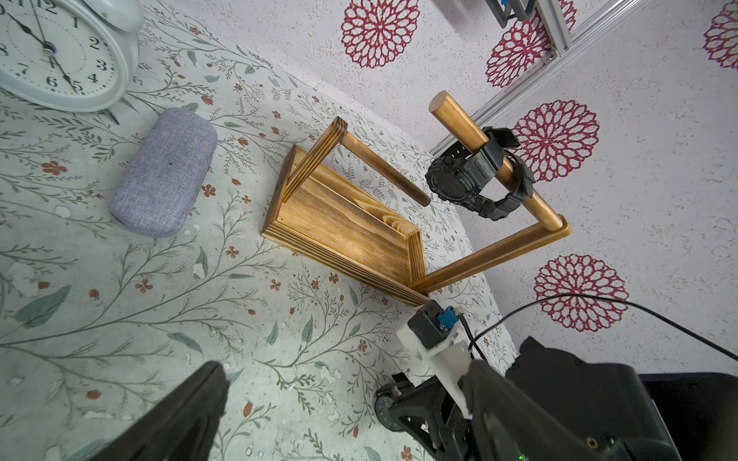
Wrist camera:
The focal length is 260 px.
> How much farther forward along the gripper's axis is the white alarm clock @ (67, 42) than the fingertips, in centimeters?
19cm
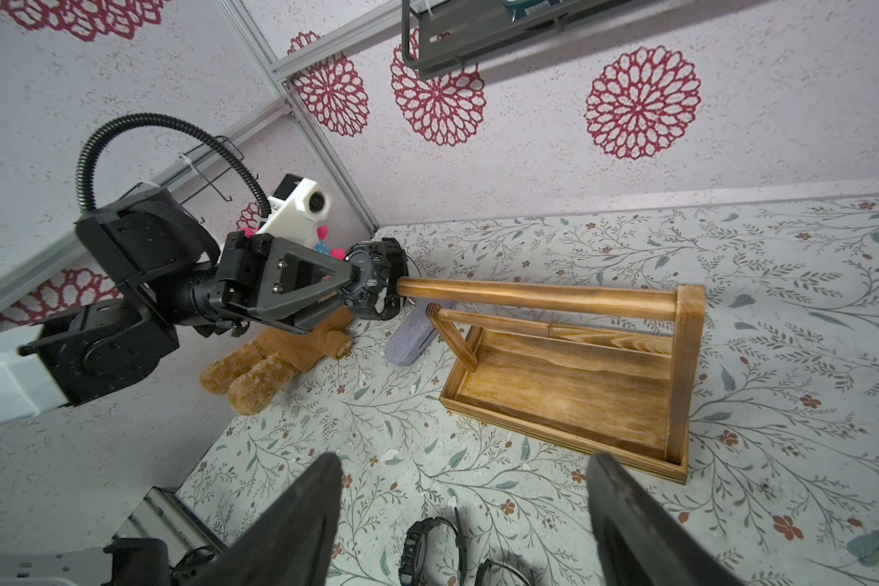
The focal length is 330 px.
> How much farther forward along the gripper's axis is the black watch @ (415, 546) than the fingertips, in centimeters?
13cm
